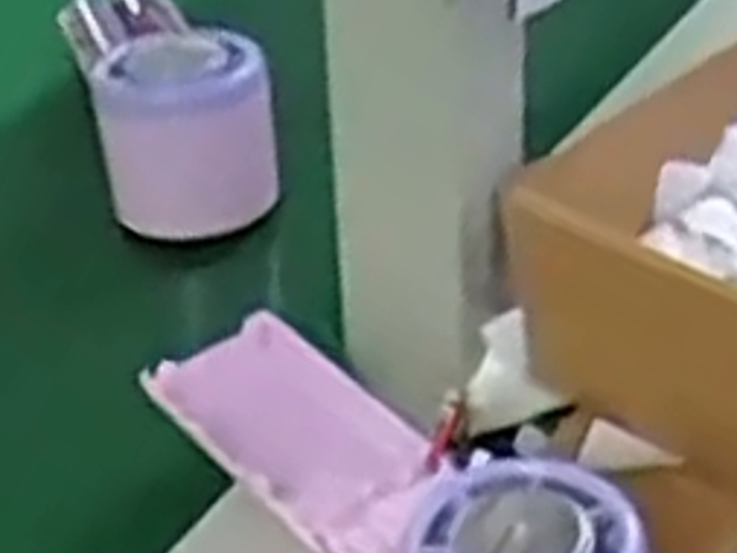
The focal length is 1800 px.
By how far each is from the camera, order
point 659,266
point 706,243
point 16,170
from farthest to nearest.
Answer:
point 16,170 → point 706,243 → point 659,266

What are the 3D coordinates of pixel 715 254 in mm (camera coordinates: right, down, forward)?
(103, -6, 528)

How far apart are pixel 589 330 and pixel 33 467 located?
0.21 metres

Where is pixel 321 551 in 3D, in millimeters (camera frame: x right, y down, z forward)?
(-11, 68, 454)

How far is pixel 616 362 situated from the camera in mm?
488

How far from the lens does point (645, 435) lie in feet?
1.64

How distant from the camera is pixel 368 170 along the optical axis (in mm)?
509

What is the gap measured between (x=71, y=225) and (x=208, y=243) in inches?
1.78

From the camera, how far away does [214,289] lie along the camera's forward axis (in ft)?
2.03

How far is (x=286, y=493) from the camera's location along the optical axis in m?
0.47

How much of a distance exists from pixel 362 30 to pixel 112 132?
0.480ft

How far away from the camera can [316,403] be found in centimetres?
49.5

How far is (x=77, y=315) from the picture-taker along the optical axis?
60.8 centimetres

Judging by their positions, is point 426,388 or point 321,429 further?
point 426,388

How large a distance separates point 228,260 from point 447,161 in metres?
0.14

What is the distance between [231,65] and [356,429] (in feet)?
0.53

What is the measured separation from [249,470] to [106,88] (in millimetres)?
173

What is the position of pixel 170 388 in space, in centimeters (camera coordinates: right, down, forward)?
(-5.3, 3.0, 49.8)

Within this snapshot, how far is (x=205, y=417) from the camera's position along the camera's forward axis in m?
0.49

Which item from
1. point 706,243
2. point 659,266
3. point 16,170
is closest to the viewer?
point 659,266

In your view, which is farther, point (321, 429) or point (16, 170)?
point (16, 170)

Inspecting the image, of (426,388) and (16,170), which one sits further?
(16,170)

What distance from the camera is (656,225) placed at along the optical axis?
54.2 cm
